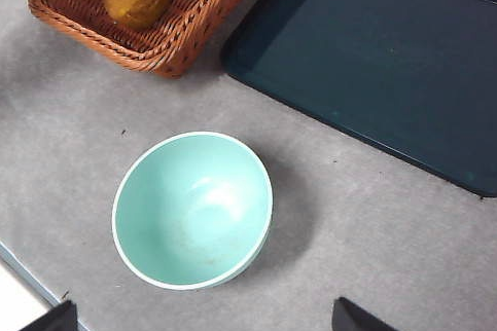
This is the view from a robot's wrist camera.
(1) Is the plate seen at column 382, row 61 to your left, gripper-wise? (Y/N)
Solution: N
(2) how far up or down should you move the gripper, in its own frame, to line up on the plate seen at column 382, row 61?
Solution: It's 4.3 centimetres up in the gripper's frame.
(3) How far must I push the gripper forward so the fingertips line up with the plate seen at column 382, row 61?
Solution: Estimated 29.4 centimetres.
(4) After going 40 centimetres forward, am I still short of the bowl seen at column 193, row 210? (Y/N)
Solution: N
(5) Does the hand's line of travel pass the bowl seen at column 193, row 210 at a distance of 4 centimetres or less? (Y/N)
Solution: N
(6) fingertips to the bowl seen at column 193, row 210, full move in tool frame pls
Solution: The gripper should go 0.9 centimetres left, 7.3 centimetres down and 25.3 centimetres forward.
